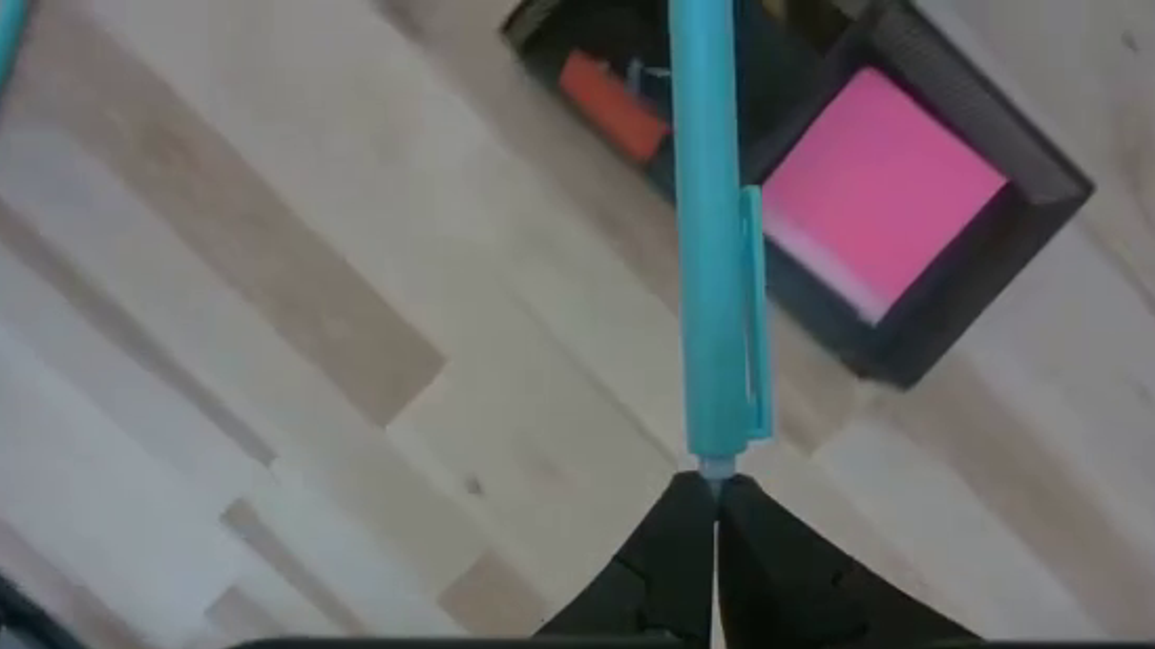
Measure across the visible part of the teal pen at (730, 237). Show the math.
Real size ~ 1.2 cm
Endpoints: (680, 240), (761, 236)
Size in pixels = sqrt((761 - 680)**2 + (240 - 236)**2) = 81 px
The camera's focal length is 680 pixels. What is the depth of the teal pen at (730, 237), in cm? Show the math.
Depth = focal length * real size / size in pixels = 680 * 1.2 / 81 = 10.1 cm
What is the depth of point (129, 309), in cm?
30.8
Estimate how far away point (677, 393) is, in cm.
31.1
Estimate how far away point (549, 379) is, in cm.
31.1
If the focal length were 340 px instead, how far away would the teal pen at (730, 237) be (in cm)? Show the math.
Depth = focal length * real size / size in pixels = 340 * 1.2 / 81 = 5.0 cm
